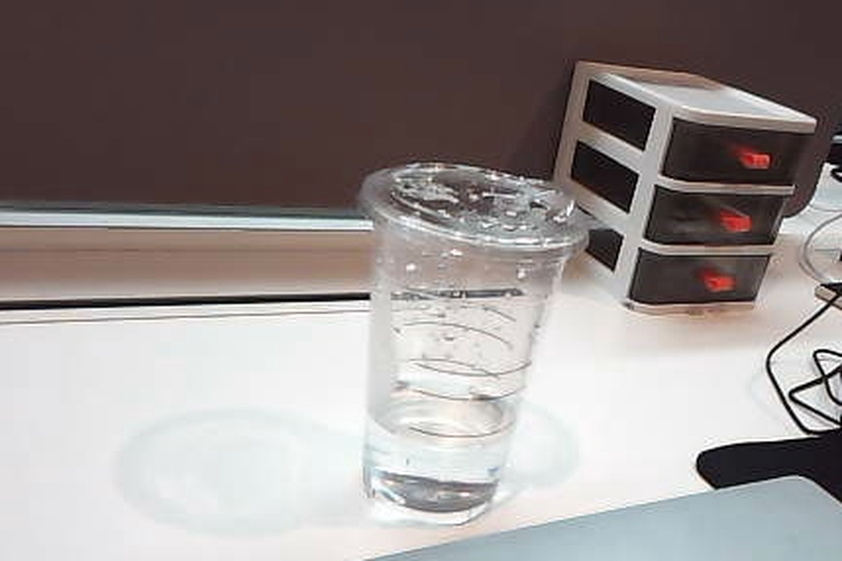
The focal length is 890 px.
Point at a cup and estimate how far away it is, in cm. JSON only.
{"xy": [475, 244], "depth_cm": 33.3}
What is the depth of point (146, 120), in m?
0.619
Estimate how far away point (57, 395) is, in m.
0.440
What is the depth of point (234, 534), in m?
0.371
